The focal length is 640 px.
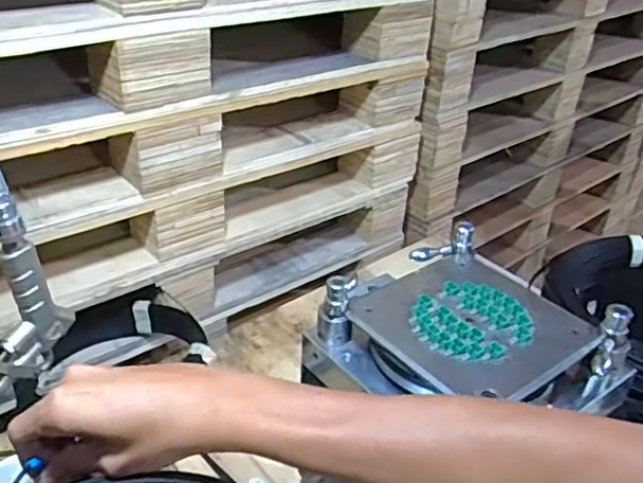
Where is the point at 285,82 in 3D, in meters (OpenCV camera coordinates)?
(-0.058, -0.251, 1.002)

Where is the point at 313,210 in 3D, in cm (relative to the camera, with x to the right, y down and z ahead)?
(-1.5, -5.7, 116.1)

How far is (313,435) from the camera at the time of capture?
14.22 inches

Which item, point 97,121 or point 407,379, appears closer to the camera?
point 407,379

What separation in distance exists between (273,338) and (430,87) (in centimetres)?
58.1

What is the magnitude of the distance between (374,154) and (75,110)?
0.561 metres

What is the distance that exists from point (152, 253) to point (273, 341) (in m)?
0.233

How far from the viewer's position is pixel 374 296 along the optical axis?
629 millimetres

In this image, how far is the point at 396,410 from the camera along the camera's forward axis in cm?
36.6

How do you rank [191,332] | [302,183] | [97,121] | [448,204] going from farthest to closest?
[448,204], [302,183], [191,332], [97,121]

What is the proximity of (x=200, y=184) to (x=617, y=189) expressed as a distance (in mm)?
1488

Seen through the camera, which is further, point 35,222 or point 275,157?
point 275,157

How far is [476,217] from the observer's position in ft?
5.372

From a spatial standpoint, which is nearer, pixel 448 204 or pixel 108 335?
pixel 108 335

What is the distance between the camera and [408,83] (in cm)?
115.3

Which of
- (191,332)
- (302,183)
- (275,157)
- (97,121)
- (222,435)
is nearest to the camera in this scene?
(222,435)

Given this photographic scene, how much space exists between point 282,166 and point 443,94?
386 mm

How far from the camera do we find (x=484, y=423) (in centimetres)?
35.4

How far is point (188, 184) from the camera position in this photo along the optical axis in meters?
0.944

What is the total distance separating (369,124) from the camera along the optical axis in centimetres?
116.0

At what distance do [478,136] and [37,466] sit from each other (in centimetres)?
127.1

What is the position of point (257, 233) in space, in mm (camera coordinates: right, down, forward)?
(-109, -13, 1079)

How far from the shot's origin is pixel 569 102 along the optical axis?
60.89 inches
